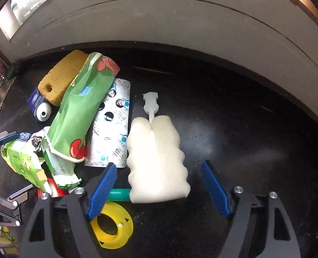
camera-to-blister pack near x=111, y=126 distance: 14.2cm
more distant of the green snack bag near x=81, y=111 / the surface at x=109, y=141: the surface at x=109, y=141
camera range to the grey wall near x=180, y=27: 12.4cm
the surface at x=159, y=28 distance from lens: 13.4cm
range to the surface at x=252, y=92: 15.0cm
far object the surface at x=185, y=60 vs the surface at x=117, y=186: the surface at x=185, y=60
closer one (the surface at x=95, y=202, the surface at x=114, y=216): the surface at x=95, y=202
dist the blister pack near x=111, y=126 to the green snack bag near x=81, y=111: 3.9cm
